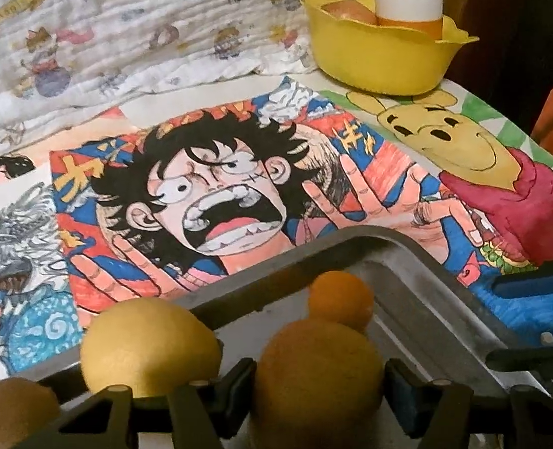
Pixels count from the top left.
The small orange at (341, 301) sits 18.0 centimeters from the camera.
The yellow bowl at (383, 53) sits 35.9 centimeters from the camera.
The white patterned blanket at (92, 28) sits 30.7 centimeters from the camera.
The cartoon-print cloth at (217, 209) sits 26.4 centimeters from the camera.
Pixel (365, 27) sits 33.4 centimeters from the camera.
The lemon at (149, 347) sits 13.4 centimeters from the camera.
